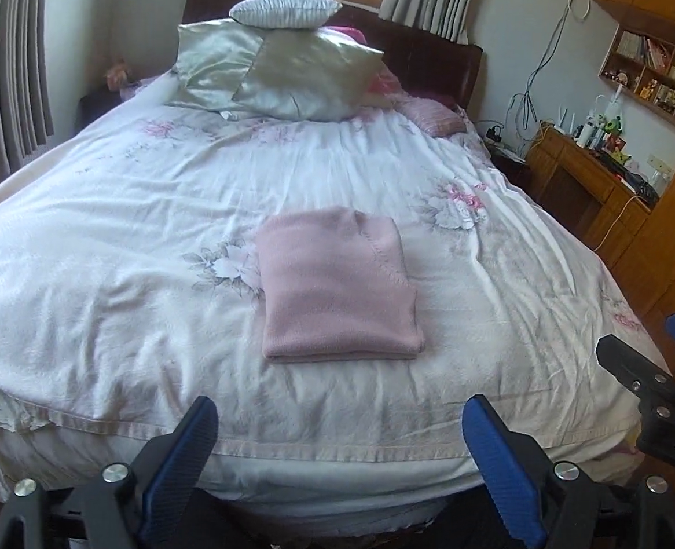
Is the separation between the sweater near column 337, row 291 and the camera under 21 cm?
No
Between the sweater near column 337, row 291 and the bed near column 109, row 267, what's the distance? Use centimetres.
My estimate is 33.7 cm.
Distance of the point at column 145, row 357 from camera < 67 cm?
Yes
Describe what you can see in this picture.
A folded pink knitted garment lies on a bed with a pale cover and shiny pillows, with black and blue grippers in the foreground and a wooden desk and shelf to the right.
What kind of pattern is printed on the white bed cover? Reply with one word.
Floral
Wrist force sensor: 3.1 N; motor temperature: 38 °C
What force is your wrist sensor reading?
My wrist force sensor is reading 3.1 N.
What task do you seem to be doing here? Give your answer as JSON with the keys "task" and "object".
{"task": "folding clothes", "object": "pink knitted garment"}
